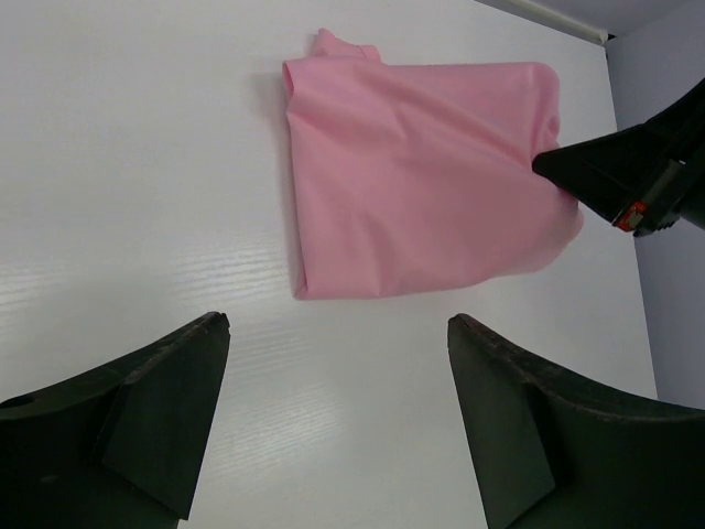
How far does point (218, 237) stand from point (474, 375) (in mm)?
230

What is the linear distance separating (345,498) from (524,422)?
301 millimetres

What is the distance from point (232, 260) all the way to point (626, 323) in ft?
1.932

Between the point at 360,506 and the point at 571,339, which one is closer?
the point at 360,506

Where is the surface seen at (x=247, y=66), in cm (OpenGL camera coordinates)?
(-8.1, 15.3, -32.1)

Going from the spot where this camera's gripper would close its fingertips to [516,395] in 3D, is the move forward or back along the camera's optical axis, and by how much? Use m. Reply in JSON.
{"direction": "back", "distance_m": 0.064}

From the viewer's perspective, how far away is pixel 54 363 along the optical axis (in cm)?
24.1

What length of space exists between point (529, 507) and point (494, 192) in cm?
27.6

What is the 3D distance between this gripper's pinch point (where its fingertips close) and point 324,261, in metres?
0.177

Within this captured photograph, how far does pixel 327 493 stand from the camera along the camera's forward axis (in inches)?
13.01

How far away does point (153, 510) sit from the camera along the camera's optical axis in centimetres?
9.3

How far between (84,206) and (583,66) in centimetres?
66.3

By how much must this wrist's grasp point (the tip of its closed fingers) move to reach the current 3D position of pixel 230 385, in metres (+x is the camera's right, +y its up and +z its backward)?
(-0.080, -0.062, -0.146)

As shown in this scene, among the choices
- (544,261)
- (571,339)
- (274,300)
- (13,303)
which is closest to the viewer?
(13,303)

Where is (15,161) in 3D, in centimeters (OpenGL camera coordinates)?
(-19.0, 6.1, -23.9)

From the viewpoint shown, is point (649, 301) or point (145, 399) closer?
point (145, 399)

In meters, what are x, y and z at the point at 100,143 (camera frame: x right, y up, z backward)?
(-0.157, 0.078, -0.263)

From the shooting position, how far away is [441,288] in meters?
0.362

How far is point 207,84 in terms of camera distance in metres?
0.303

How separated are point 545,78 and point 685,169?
0.141 m

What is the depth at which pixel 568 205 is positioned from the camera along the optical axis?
328 millimetres

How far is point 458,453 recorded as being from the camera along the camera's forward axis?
0.412 metres

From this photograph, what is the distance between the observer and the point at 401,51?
1.355 feet

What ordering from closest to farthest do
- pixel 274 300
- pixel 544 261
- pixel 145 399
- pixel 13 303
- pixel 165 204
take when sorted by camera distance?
pixel 145 399, pixel 13 303, pixel 165 204, pixel 274 300, pixel 544 261

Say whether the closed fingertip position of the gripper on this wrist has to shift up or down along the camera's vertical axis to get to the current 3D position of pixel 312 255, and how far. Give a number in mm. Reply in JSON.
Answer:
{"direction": "up", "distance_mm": 28}

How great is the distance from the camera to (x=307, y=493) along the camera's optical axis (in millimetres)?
321
